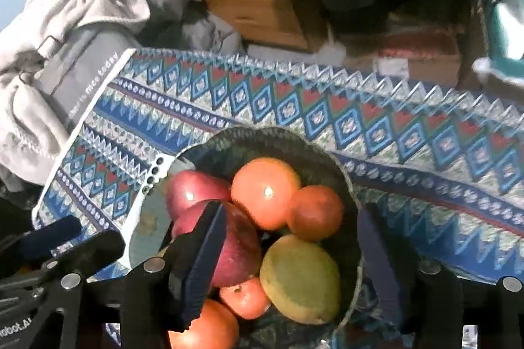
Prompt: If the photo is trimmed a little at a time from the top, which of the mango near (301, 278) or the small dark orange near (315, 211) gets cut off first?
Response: the small dark orange

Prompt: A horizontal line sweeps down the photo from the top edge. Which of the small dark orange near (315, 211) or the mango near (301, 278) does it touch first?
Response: the small dark orange

